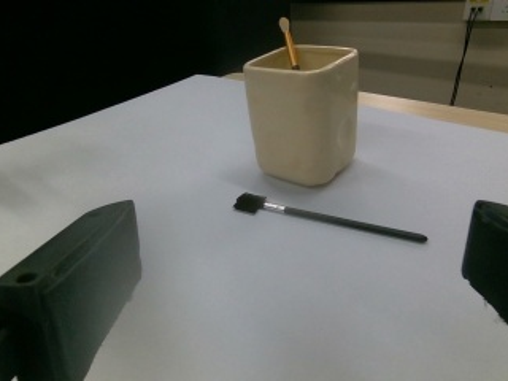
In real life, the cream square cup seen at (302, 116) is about 138 millimetres long.
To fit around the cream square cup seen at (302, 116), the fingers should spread 98 millimetres.
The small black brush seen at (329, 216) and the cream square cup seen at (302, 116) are 85 millimetres apart.
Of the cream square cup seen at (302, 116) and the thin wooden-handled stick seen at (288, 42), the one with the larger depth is the thin wooden-handled stick.
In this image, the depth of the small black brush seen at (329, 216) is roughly 284 millimetres.
